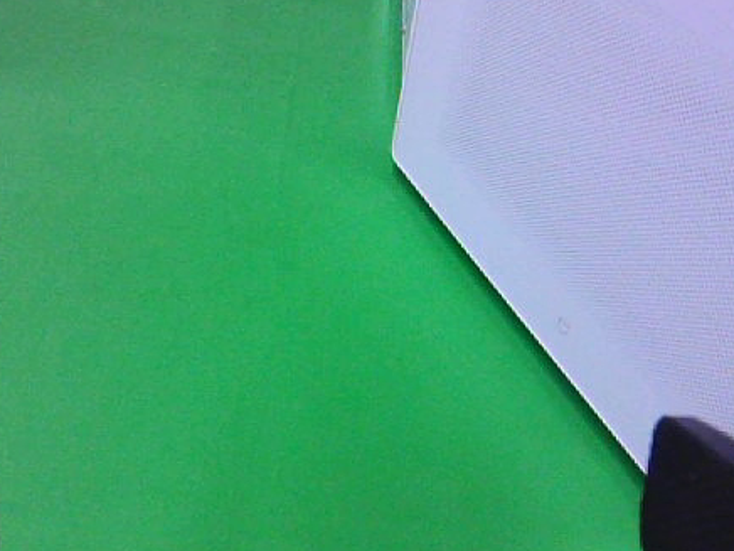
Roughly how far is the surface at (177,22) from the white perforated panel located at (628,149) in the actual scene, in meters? About 0.424 meters, straight-line.
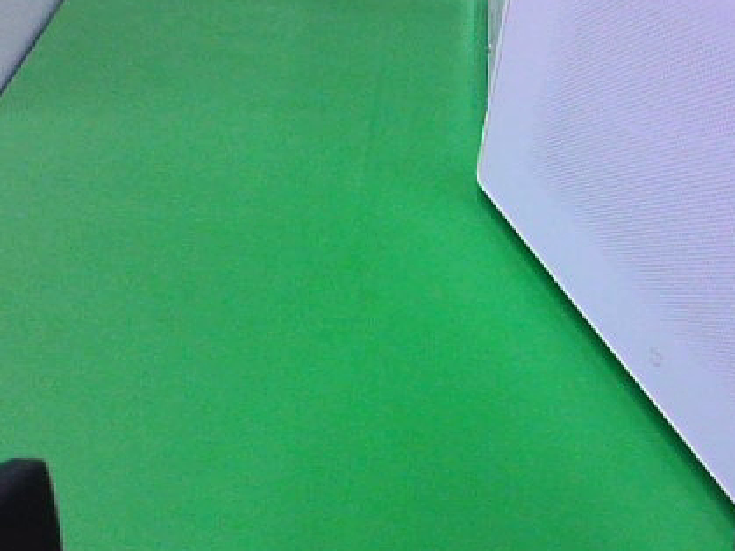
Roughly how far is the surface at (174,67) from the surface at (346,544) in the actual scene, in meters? About 0.394 meters, straight-line.
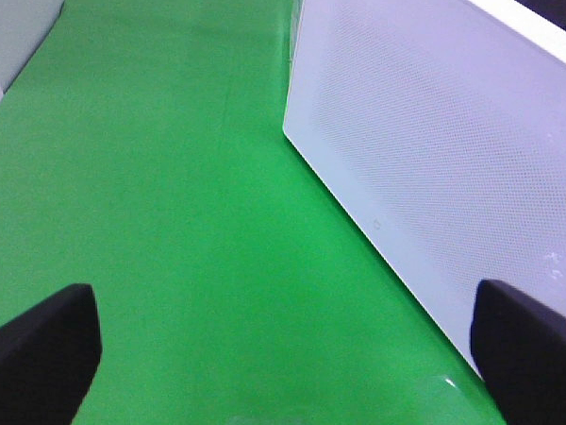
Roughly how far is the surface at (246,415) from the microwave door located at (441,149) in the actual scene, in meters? About 0.236 meters, straight-line.
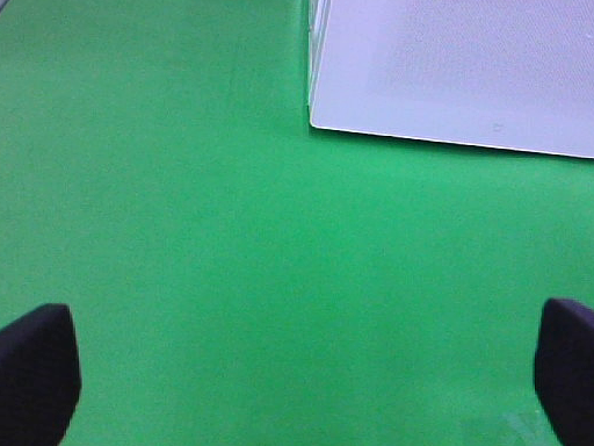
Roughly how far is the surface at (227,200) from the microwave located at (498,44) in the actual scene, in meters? About 0.248 meters, straight-line.
